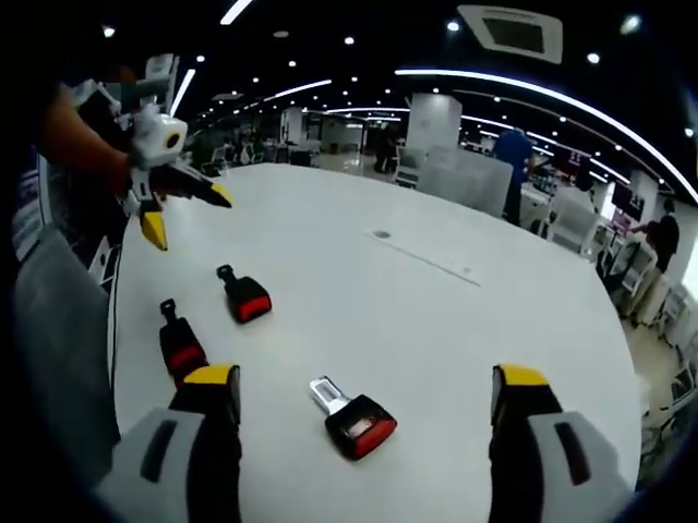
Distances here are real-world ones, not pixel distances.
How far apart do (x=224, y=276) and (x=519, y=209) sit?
2733 mm

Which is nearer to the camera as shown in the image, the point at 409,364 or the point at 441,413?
the point at 441,413

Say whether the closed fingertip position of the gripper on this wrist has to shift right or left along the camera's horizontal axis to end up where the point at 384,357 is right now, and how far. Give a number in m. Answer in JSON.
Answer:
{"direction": "right", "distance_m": 0.027}

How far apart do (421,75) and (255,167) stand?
192.79 inches

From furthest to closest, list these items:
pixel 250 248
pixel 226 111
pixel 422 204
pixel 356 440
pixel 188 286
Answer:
pixel 226 111 > pixel 422 204 > pixel 250 248 > pixel 188 286 > pixel 356 440

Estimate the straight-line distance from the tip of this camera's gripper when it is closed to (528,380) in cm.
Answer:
9.0

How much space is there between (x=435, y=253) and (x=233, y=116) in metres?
7.214

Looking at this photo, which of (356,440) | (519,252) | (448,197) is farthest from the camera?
(448,197)

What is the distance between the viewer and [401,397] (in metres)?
0.208

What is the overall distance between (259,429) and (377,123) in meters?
6.831

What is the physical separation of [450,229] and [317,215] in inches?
15.66

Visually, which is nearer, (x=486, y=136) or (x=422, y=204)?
(x=422, y=204)

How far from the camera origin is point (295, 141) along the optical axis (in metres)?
5.678

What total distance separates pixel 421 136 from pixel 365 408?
19.475ft

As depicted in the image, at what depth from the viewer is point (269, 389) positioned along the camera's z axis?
0.655 feet

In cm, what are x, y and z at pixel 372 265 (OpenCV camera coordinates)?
(2.7, -0.2, 42.7)

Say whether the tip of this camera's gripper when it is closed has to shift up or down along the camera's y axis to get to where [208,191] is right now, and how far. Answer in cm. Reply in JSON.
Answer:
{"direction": "up", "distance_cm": 16.7}

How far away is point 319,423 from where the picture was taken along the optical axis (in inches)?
6.96

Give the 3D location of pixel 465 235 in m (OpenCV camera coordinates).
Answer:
(0.314, -0.088, 0.618)

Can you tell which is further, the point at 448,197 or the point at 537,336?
the point at 448,197

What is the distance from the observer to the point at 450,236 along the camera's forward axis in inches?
23.41

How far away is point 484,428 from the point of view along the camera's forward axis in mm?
168

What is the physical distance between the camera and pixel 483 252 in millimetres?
534

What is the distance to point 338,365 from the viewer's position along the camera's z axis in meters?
0.239

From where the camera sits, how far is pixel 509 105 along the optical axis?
3.700 m

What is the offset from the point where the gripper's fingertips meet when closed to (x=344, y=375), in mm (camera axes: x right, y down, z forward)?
(-19, 56, 102)

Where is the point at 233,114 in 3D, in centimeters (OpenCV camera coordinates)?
(-357.8, -437.8, 487.0)
